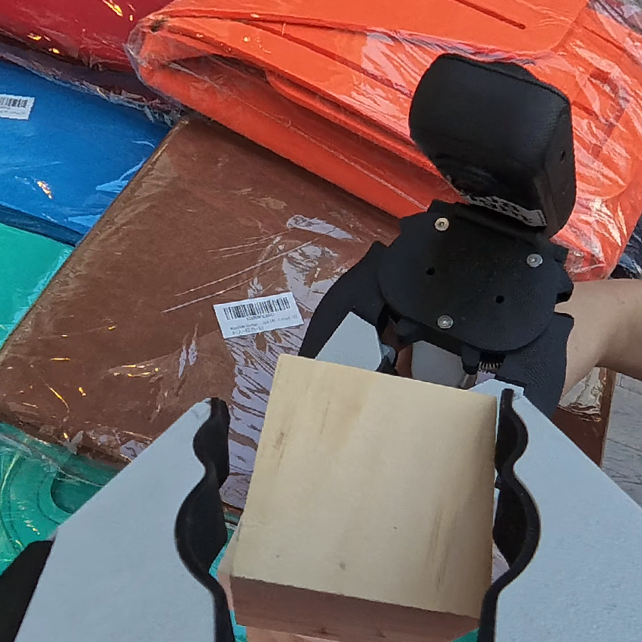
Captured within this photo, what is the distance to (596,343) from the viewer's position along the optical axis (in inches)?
11.75

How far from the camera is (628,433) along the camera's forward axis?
1.466 meters

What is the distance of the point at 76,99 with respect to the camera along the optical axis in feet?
1.819

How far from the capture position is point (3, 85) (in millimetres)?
558

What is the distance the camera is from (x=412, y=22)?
0.466 meters

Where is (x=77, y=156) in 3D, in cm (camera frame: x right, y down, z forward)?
(-18.1, -11.2, 52.0)

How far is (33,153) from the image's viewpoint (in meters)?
0.518

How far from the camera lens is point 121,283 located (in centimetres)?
38.8

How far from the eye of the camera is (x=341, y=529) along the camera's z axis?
0.370 ft

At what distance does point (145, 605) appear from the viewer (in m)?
0.076
